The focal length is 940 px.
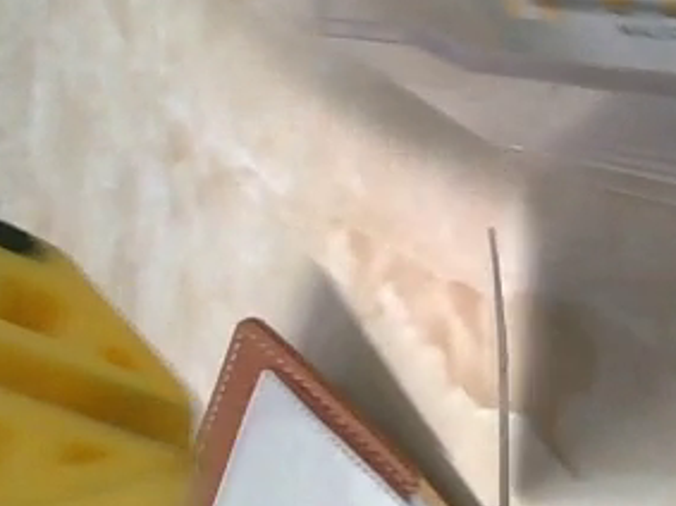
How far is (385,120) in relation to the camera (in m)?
0.203

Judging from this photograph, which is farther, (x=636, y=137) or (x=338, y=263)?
(x=338, y=263)

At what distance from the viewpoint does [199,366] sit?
0.277m

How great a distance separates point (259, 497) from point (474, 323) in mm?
70

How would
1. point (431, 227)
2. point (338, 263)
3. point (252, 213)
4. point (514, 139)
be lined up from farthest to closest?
point (252, 213), point (338, 263), point (431, 227), point (514, 139)

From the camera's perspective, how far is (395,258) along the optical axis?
0.660 feet

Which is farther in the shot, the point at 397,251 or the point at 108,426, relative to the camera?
the point at 397,251

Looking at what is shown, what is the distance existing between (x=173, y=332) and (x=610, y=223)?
169 millimetres

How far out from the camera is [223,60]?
10.37 inches

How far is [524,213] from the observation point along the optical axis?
0.554ft

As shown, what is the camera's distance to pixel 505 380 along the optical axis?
0.170 m

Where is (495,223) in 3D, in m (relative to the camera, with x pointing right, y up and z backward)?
(0.030, 0.006, -0.176)

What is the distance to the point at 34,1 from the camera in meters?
0.391

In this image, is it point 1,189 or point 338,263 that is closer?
point 338,263

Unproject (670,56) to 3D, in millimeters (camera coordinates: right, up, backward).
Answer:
(44, 26, -119)

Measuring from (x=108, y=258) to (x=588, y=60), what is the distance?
0.746 ft

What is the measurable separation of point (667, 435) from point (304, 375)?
0.277 ft

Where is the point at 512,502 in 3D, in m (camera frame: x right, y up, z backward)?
(0.032, -0.046, -0.173)

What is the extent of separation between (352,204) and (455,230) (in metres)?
0.036

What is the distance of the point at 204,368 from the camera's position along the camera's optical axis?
0.899 feet

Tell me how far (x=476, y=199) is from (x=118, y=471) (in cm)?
8.9

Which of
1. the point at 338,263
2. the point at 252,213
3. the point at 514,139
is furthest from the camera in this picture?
the point at 252,213

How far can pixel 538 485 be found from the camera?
0.167 meters
